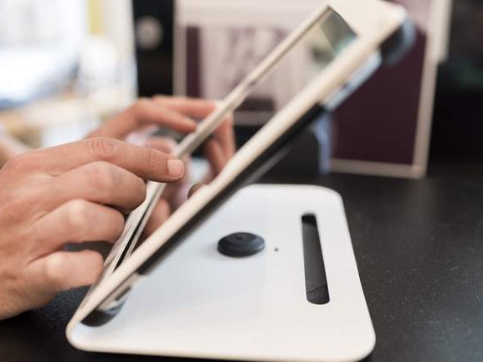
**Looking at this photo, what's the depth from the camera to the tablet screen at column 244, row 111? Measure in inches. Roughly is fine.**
19 in.

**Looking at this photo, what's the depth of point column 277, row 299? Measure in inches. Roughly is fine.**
13 in.

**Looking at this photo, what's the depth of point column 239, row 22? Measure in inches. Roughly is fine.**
23 in.

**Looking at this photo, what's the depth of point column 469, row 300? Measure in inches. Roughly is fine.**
14 in.

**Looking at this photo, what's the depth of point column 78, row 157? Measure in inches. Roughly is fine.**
14 in.

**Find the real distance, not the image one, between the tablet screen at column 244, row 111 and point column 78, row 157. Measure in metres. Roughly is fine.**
0.16 m

